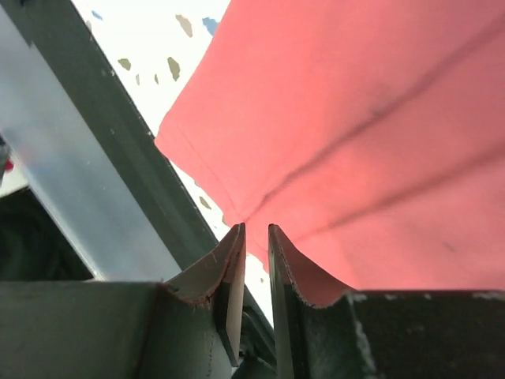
* **the fabric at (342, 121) observed depth (m):** 0.19
* **the fabric side relative to gripper (left/right):** right
